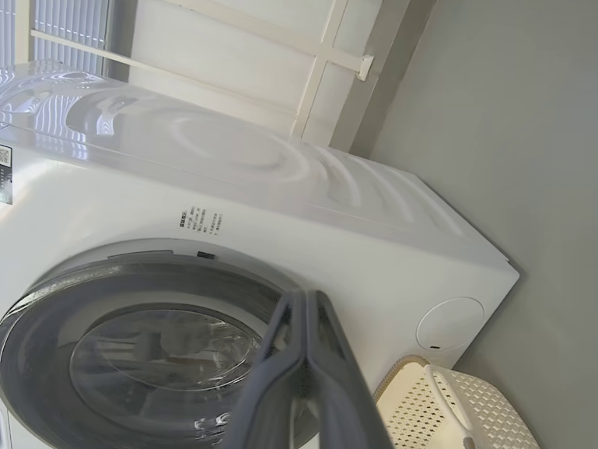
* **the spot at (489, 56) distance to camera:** 0.76 m.
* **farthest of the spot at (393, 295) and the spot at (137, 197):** The spot at (393, 295).
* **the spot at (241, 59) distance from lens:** 1.13 m.
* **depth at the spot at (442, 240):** 0.52 m.
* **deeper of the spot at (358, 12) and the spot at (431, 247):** The spot at (358, 12).
